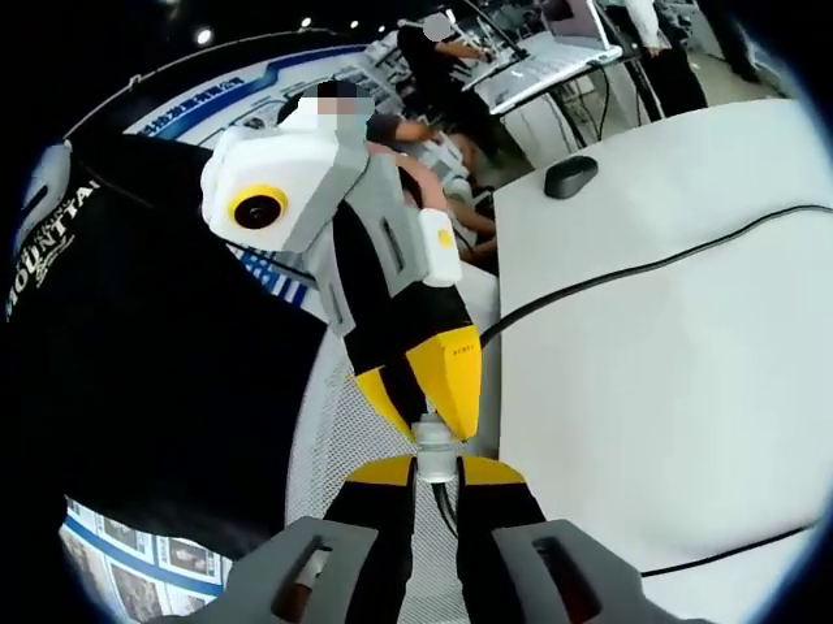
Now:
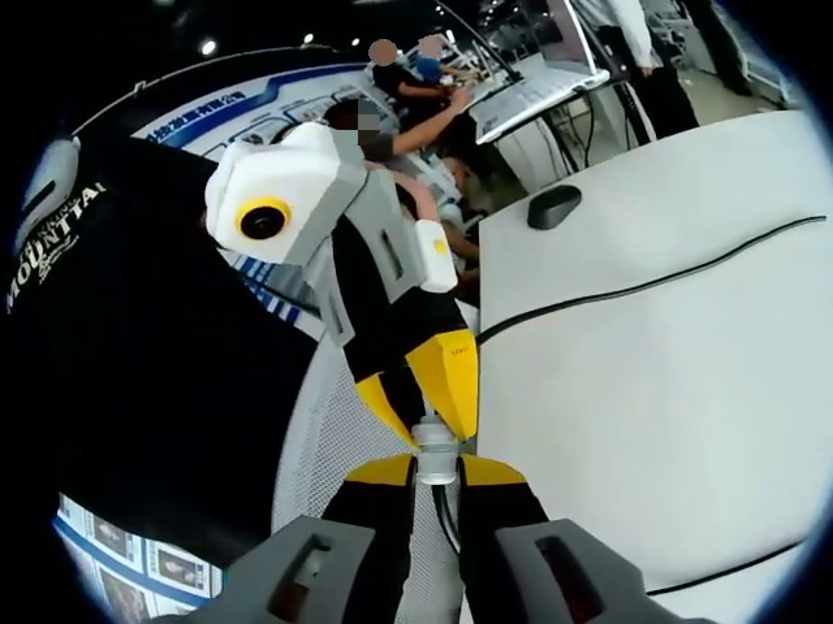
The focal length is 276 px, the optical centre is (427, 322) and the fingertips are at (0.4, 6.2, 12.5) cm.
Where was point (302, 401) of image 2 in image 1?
[315, 382]
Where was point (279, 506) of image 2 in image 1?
[293, 492]
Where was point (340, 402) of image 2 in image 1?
[354, 383]
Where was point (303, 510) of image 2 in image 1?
[319, 496]
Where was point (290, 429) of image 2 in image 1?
[303, 412]
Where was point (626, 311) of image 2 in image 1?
[642, 289]
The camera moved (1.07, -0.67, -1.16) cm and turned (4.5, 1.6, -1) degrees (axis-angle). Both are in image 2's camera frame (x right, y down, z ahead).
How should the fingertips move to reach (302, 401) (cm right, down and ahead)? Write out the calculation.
Match in image 1: (315, 382)
Lens distortion: small
Corrected for the turn = (315, 382) rotated by (-4.5, -1.6, 1) degrees = (302, 404)
Shift in y = 404 - 401 = 3 px, too small to triangulate
Depth by eye ≈ 25.4 cm
Right of the camera ≈ -12.8 cm
Down from the camera ≈ 8.0 cm
From the fingertips = (right, down, depth) - fingertips = (-12.8, 8.0, 25.4) - (0.4, 6.2, 12.5) = (-13.2, 1.8, 12.9) cm
Between the fingers? no
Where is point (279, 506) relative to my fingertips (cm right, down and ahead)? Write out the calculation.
Match in image 1: (293, 492)
Lens distortion: too large to triangulate
Depth by eye ≈ 18.2 cm
Right of the camera ≈ -13.5 cm
Down from the camera ≈ 16.7 cm
From the fingertips = (right, down, depth) - fingertips = (-13.5, 16.7, 18.2) - (0.4, 6.2, 12.5) = (-13.9, 10.5, 5.7) cm
Between the fingers? no
